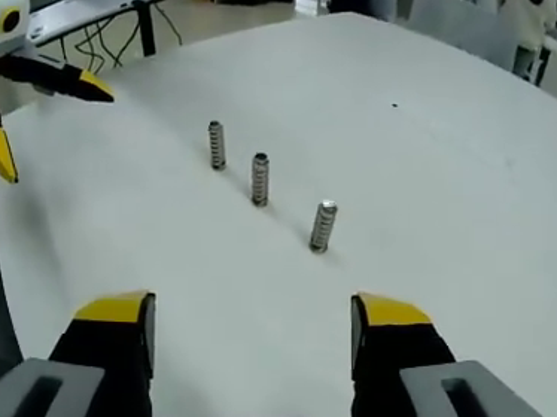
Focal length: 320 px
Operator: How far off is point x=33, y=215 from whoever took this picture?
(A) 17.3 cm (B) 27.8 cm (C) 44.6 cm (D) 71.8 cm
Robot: B
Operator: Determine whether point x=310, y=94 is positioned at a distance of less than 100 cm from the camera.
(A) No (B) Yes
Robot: B
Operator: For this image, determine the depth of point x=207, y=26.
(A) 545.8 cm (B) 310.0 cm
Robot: B
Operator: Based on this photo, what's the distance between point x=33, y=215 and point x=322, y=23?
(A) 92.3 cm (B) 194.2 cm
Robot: A
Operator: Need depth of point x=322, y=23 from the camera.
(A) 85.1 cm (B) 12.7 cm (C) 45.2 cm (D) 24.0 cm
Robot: A
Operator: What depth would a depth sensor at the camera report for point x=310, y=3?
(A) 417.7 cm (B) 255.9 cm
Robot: A
